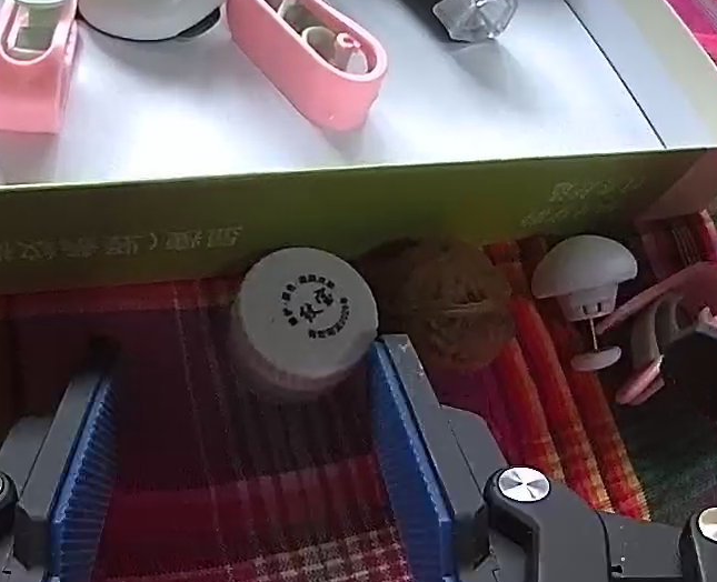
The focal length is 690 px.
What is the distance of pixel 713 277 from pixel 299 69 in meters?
0.124

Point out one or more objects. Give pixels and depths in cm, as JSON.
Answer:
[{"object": "box", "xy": [269, 221], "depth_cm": 12.5}, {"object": "walnut", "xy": [455, 307], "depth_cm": 13.1}]

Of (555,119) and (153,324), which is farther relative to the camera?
(555,119)

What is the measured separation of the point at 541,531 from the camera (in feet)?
0.253

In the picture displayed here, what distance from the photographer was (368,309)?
0.128 meters

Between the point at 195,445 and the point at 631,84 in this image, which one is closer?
the point at 195,445

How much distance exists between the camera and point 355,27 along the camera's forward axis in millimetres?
164

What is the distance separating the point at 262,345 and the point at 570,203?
0.279ft

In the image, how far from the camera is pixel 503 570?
2.98 inches

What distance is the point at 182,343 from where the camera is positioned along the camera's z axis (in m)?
0.132

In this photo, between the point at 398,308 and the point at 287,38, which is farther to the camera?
the point at 287,38

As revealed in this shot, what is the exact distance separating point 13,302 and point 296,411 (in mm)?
60

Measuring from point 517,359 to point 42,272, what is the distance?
0.344 ft

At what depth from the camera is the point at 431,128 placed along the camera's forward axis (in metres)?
0.182

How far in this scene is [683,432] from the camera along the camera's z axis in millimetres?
163

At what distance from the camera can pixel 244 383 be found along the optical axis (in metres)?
0.132

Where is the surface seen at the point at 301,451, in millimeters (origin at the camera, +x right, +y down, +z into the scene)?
(-10, 31, 131)

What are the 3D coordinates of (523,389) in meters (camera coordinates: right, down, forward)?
(0.038, 0.023, 0.154)
